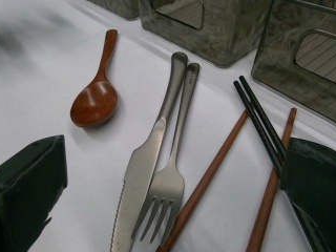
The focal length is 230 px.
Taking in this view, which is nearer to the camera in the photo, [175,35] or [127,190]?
[127,190]

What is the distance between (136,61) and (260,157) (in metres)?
0.170

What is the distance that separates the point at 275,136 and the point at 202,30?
0.129m

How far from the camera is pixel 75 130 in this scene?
199 mm

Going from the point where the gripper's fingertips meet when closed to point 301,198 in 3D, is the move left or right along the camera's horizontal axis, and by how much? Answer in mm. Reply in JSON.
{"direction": "right", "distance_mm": 46}

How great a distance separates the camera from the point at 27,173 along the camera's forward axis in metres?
0.060

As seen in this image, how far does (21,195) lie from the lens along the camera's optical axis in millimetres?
58

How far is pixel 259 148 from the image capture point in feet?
0.579

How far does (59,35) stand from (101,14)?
0.079m

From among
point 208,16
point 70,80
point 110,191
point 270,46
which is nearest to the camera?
point 110,191

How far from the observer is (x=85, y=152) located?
0.182 meters

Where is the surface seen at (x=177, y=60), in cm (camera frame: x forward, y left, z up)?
(25.1, -1.0, 7.2)

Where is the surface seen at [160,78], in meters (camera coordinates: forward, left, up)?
(0.240, 0.008, 0.050)

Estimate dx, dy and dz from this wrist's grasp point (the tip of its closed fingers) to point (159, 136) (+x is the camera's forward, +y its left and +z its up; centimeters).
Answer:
(7.4, 0.7, -0.2)

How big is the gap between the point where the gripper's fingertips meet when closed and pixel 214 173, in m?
0.067

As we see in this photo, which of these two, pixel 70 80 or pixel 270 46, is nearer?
pixel 270 46

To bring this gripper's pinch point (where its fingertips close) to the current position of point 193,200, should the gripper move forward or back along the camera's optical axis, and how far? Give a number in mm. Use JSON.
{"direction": "forward", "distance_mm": 37}

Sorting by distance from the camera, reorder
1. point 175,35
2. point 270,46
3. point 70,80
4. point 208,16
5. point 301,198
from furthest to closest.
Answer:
point 175,35 → point 70,80 → point 208,16 → point 270,46 → point 301,198

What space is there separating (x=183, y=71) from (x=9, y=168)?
19.9 cm

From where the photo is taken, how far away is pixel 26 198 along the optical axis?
6.0cm

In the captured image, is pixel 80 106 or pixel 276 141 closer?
pixel 276 141

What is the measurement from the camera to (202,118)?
0.200 m

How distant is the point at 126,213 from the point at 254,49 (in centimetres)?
22.1

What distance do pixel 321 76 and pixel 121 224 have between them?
0.178m

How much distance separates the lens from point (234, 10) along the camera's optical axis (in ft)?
0.658

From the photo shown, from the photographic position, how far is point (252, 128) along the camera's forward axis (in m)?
0.190

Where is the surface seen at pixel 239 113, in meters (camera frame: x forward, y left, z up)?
(0.202, -0.062, 0.011)
